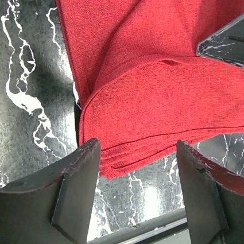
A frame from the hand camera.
Distance of the napkin at (170, 96) from the gripper fingertips in centimeters? Number only. 12.5
